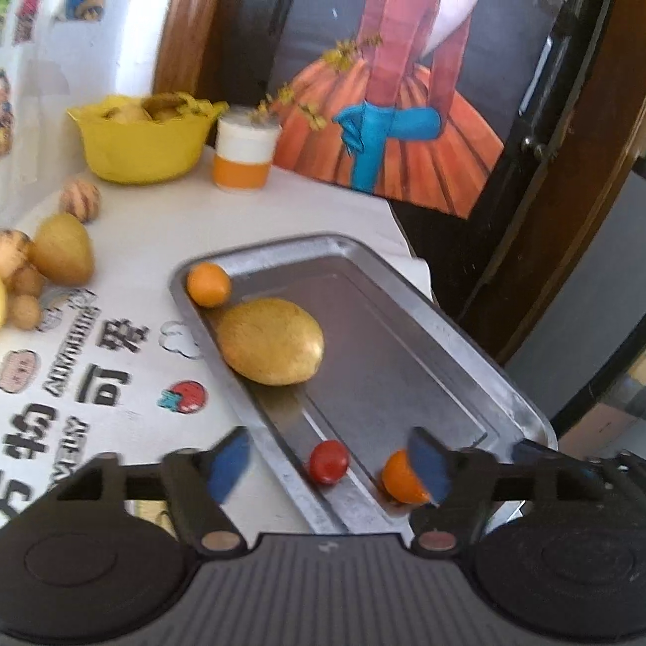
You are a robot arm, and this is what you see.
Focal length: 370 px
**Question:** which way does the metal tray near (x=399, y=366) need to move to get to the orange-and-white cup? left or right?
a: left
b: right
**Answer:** a: left

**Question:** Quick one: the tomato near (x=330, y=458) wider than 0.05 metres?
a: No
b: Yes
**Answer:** a: No

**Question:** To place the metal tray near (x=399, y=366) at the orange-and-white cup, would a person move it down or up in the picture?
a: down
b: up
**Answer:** b: up

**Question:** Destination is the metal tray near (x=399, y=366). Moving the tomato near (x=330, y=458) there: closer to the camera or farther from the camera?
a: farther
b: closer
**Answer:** a: farther

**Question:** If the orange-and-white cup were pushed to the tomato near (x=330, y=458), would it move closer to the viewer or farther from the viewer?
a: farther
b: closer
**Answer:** b: closer

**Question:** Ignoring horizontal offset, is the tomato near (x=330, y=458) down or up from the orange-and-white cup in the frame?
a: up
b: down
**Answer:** b: down

